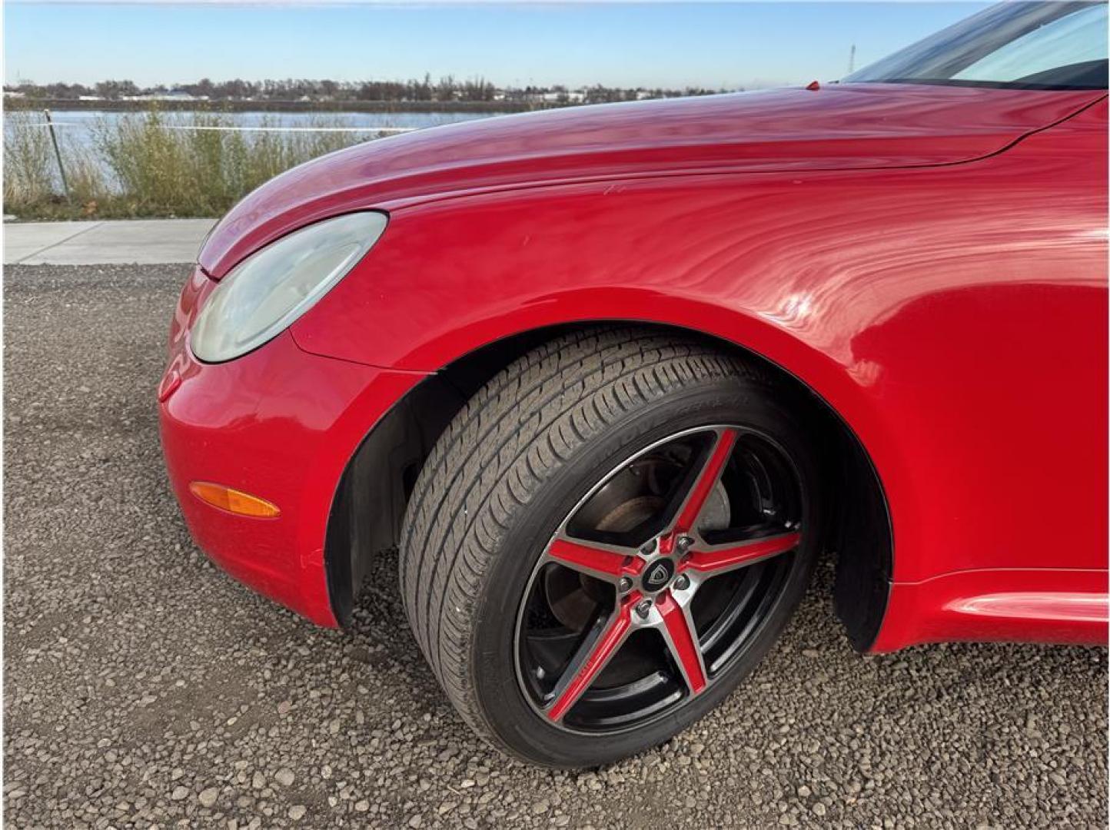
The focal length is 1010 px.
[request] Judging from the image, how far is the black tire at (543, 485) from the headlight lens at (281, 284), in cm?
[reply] ~51.0 centimeters
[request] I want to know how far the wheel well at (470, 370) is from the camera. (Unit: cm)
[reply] ~159.1 centimeters
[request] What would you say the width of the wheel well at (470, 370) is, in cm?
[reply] ~84.1 centimeters
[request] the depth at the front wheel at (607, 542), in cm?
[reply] ~147.6 centimeters
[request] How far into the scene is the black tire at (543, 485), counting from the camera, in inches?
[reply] ~53.1 inches
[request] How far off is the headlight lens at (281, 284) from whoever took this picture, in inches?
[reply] ~59.3 inches
